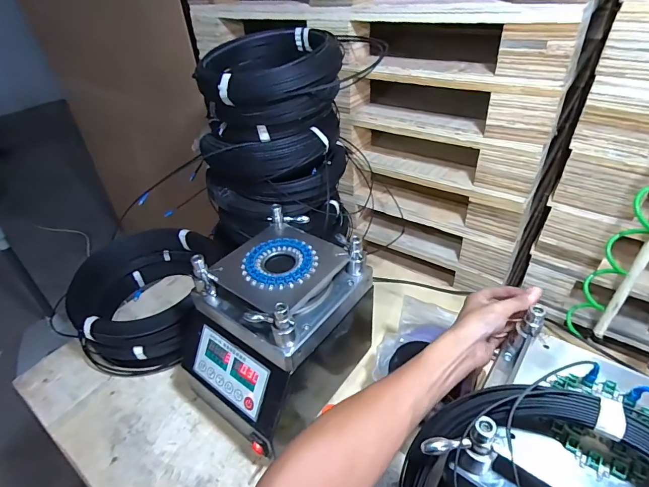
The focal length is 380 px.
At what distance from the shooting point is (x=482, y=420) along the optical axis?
0.354 metres

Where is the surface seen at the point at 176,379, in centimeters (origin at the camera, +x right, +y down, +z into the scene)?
(-29.5, 27.1, 75.2)

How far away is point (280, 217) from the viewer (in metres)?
0.686

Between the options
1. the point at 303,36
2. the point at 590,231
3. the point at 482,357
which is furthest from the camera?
the point at 303,36

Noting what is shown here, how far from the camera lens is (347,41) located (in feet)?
2.891

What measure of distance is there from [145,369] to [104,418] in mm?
113

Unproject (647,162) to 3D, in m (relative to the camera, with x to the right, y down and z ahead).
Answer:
(0.553, -0.139, 0.646)

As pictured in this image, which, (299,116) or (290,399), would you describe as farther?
(299,116)

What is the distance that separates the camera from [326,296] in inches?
23.17

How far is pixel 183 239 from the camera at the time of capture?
0.910m

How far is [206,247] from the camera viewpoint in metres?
0.938

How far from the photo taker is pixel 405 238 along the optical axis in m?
1.108

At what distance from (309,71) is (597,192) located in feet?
1.943

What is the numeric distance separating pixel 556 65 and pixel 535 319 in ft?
1.582

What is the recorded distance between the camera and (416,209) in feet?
3.407

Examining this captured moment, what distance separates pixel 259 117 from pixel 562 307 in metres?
0.798

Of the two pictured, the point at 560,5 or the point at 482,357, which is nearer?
the point at 482,357

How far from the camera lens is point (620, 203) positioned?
698 mm

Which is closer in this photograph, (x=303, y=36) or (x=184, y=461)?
(x=184, y=461)

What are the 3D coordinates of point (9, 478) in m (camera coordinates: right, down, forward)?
(-1.074, 0.800, 1.286)

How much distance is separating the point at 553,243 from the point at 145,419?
0.886m

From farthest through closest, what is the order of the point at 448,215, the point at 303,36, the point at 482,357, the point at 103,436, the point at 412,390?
the point at 448,215 → the point at 303,36 → the point at 103,436 → the point at 482,357 → the point at 412,390

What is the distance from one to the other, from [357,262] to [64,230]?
2524 millimetres
